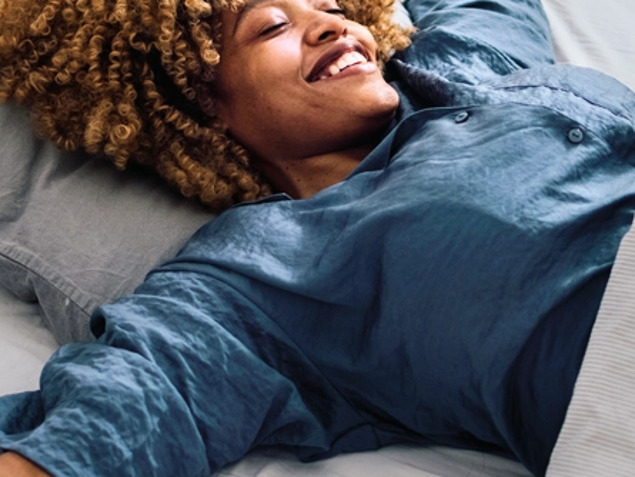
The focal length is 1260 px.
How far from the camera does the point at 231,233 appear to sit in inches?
47.7

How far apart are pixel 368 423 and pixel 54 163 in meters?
0.45

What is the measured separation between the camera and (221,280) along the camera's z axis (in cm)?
116

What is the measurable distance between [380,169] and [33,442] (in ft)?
1.51

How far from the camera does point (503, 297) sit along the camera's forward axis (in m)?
1.10

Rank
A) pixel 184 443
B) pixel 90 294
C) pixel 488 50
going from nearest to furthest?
pixel 184 443 < pixel 90 294 < pixel 488 50

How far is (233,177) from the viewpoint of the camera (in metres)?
1.33

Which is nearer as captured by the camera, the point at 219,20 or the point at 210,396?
the point at 210,396

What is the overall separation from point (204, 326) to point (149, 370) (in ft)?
0.26

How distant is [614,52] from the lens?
1697mm

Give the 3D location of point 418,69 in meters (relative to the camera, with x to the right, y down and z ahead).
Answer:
(0.11, -0.18, 1.39)

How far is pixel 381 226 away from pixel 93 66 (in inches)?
14.8

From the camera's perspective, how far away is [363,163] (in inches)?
50.0

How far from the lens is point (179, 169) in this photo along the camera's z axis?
1.32 metres

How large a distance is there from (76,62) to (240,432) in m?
0.46

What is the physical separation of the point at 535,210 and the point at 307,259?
0.20m

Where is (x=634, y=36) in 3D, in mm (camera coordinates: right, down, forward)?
(405, -260, 1736)

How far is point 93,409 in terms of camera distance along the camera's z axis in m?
1.01

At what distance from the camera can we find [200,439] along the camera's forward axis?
3.44 feet

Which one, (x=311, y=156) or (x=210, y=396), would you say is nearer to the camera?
(x=210, y=396)

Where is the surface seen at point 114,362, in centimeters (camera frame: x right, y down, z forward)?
(-17, 10, 105)

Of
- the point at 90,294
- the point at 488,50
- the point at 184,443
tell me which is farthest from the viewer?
the point at 488,50

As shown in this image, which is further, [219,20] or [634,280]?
[219,20]
